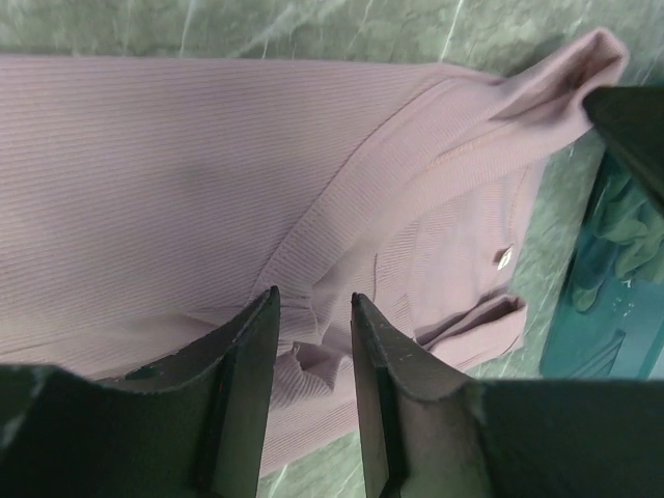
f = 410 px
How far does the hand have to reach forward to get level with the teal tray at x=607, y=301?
13.2 centimetres

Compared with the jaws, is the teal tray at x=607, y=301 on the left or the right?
right

